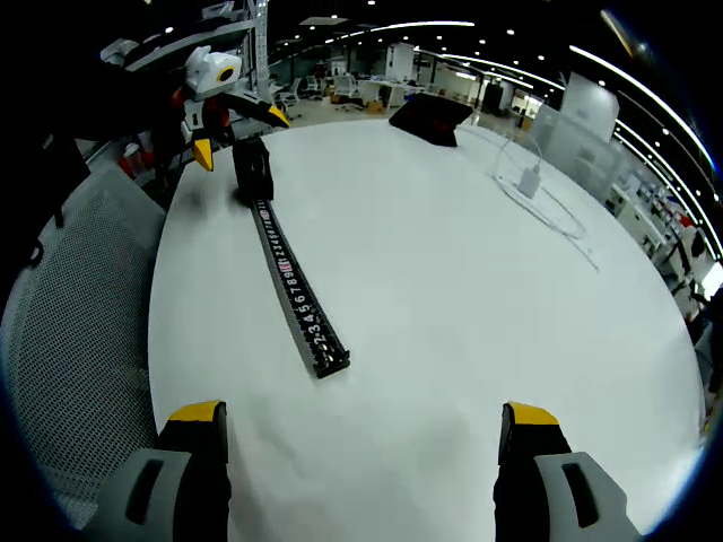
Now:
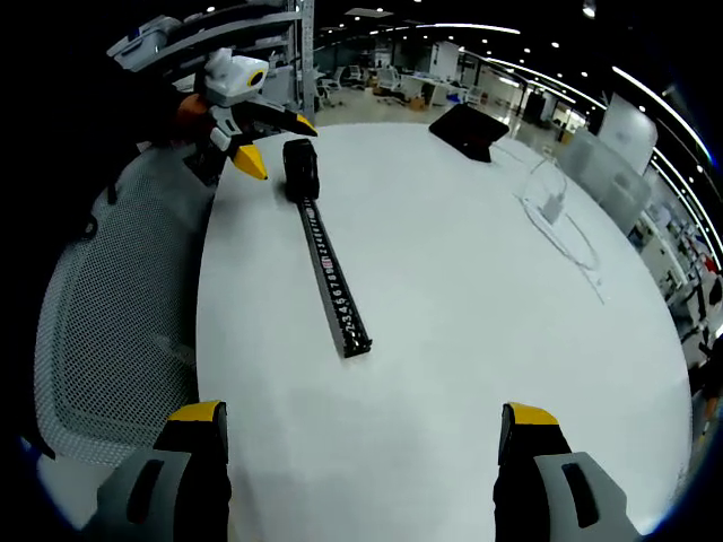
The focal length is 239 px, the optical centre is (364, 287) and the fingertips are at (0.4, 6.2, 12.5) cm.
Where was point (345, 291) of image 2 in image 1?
[309, 296]
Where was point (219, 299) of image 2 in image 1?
[171, 320]
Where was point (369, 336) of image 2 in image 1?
[345, 348]
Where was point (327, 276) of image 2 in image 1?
[285, 280]
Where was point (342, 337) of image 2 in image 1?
[311, 352]
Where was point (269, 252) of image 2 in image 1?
[221, 262]
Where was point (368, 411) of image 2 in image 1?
[350, 427]
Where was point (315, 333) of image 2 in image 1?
[278, 348]
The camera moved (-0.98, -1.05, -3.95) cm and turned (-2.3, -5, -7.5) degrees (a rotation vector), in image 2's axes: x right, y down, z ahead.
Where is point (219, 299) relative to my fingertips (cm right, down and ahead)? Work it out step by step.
In image 1: (171, 320)
Lens distortion: too large to triangulate
Depth by eye ≈ 22.3 cm
Right of the camera ≈ -15.5 cm
Down from the camera ≈ 1.4 cm
Offset = (right, down, depth) - fingertips = (-15.5, 1.4, 22.3) - (0.4, 6.2, 12.5) = (-15.9, -4.8, 9.8) cm
Between the fingers? no
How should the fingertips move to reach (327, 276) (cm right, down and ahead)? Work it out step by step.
In image 1: (285, 280)
Lens distortion: too large to triangulate
Depth by eye ≈ 23.8 cm
Right of the camera = (x - centre x) × depth / focal length = (327 - 364) × 23.8 / 239 = -3.7 cm
Down from the camera = (y - centre y) × depth / focal length = (276 - 287) × 23.8 / 239 = -1.1 cm
Offset = (right, down, depth) - fingertips = (-3.7, -1.1, 23.8) - (0.4, 6.2, 12.5) = (-4.1, -7.3, 11.3) cm
Between the fingers? no
